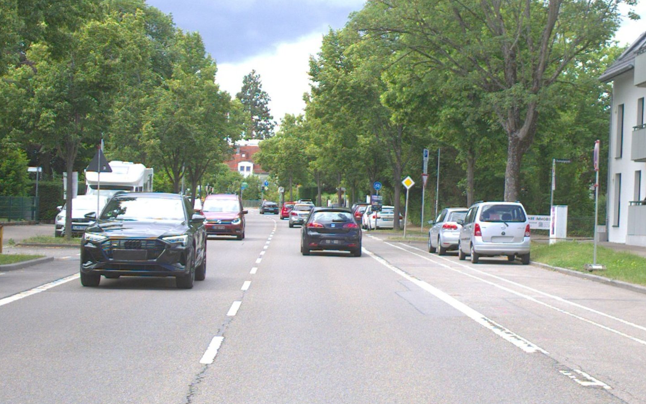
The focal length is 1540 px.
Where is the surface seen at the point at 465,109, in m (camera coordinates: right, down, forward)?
(5.64, -3.66, 61.51)

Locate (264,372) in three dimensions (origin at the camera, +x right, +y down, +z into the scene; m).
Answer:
(-0.53, 1.53, 13.95)

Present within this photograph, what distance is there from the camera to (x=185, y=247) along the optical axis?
1053 inches

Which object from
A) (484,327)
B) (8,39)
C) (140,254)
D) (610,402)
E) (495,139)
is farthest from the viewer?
(495,139)

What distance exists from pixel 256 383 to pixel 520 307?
11.2 meters

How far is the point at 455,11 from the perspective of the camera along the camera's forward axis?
59.0 m

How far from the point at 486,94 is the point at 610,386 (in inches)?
1617

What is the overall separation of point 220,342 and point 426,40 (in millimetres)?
37346

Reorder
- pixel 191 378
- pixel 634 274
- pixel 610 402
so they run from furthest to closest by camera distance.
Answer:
pixel 634 274 → pixel 191 378 → pixel 610 402

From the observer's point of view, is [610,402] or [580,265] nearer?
[610,402]

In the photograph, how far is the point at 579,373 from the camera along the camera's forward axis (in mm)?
14530

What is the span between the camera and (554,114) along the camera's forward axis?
61.3 m

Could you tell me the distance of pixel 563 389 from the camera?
43.2 feet

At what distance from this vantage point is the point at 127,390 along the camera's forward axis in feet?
40.8

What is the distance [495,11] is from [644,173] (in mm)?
8833

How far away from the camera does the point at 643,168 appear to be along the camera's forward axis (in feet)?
201

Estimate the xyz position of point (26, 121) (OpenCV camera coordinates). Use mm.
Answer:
(-9046, -2424, 47255)

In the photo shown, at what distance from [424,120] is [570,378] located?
52439 mm

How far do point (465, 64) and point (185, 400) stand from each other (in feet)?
142

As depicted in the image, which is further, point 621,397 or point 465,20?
point 465,20

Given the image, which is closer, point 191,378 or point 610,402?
point 610,402

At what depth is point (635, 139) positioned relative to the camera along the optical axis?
210 feet

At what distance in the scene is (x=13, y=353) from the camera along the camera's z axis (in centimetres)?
1506
